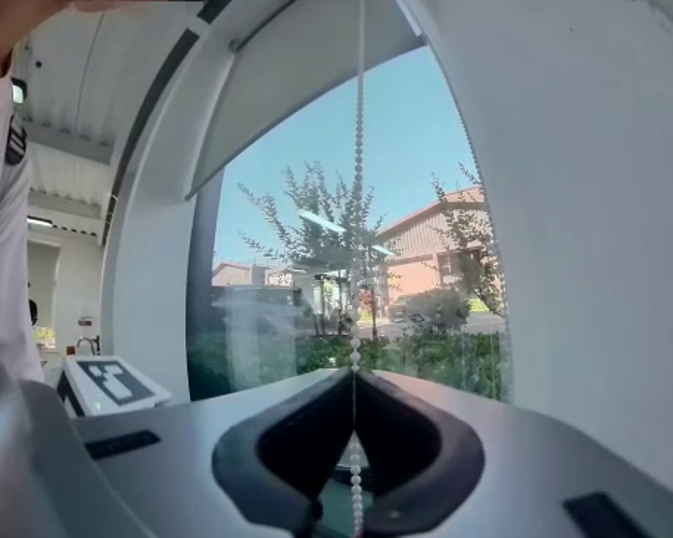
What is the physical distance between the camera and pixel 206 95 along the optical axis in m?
0.688

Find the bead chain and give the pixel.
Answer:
(358, 174)

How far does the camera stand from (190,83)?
628mm

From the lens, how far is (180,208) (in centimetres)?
61.0

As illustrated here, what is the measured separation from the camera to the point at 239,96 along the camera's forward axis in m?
0.552

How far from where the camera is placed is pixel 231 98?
23.23 inches

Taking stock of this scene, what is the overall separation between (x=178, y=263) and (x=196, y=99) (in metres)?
0.628

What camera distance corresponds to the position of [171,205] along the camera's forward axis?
1.932 feet

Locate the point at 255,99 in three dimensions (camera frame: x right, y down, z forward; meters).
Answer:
(-0.219, -0.432, 0.476)

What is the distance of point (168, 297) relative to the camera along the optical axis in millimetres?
559

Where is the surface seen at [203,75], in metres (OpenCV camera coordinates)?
(-0.568, -0.779, 0.670)

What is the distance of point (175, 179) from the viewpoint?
602mm
